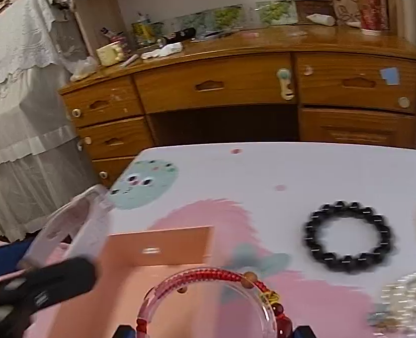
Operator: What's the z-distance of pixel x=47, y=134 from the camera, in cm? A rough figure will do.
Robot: approx. 115 centimetres
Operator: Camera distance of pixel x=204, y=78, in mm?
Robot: approx. 889 millimetres
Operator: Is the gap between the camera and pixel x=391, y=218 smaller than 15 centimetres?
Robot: no
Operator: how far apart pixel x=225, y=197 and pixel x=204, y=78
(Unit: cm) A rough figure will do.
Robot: approx. 61 centimetres
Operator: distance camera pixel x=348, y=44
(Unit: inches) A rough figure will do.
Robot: approx. 28 inches
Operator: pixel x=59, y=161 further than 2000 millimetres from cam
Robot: no
